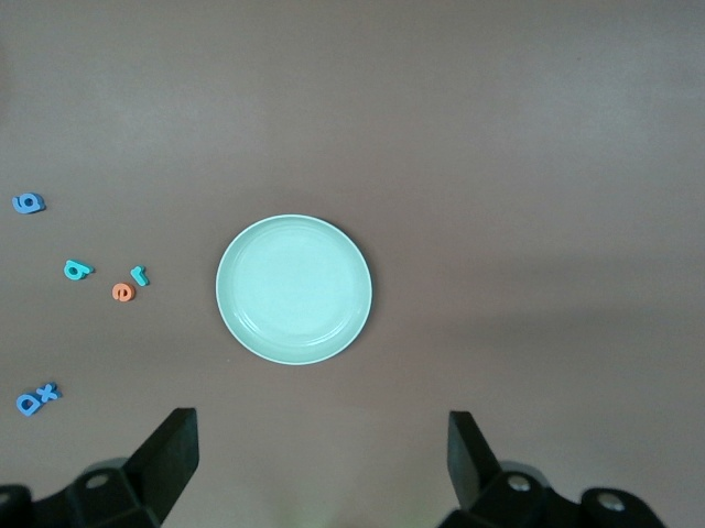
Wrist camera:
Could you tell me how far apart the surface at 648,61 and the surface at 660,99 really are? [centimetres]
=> About 4.8cm.
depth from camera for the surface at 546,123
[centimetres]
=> About 51.7cm.
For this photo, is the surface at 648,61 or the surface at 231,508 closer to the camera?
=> The surface at 648,61.
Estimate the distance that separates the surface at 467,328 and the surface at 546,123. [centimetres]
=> About 27.7cm.
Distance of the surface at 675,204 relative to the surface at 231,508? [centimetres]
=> About 75.1cm.
